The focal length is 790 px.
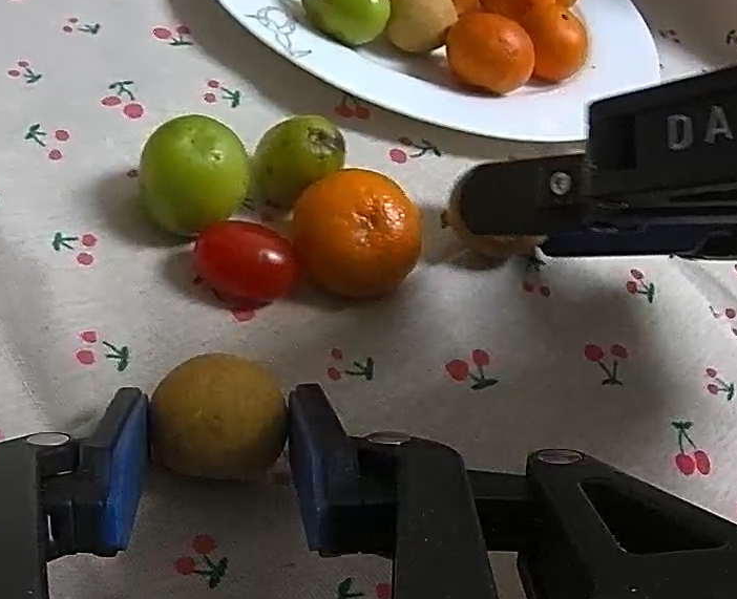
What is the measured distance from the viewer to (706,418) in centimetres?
21.4

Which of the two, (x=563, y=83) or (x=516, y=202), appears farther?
(x=563, y=83)

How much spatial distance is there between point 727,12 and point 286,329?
0.291 m

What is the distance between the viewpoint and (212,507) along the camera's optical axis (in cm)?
16.4

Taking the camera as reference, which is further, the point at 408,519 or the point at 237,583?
the point at 237,583

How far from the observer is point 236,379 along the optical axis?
0.145 meters

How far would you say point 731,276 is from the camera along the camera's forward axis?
25.3 cm

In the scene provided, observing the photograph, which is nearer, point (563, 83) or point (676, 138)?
point (676, 138)

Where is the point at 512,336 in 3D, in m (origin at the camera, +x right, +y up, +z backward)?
(0.040, -0.010, -0.215)

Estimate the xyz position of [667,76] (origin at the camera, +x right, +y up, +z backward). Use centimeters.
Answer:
(14.0, 9.7, -33.1)

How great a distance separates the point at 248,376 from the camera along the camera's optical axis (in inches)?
5.78

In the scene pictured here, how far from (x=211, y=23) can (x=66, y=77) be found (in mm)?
61

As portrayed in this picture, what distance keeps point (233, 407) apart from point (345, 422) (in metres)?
0.050

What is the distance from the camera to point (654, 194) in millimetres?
127

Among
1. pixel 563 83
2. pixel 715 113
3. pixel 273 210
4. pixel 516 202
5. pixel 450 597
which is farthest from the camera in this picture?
pixel 563 83

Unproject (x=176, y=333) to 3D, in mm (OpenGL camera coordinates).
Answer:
(-47, -9, -188)

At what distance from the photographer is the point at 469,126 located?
0.803ft

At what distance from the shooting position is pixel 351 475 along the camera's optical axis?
0.367 feet

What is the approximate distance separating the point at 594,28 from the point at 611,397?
0.185 meters

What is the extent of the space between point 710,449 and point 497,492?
0.133 m

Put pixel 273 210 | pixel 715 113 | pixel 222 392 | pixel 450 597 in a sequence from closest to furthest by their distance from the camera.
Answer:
pixel 450 597 < pixel 715 113 < pixel 222 392 < pixel 273 210

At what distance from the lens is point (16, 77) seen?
0.736ft

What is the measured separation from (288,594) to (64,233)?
109mm
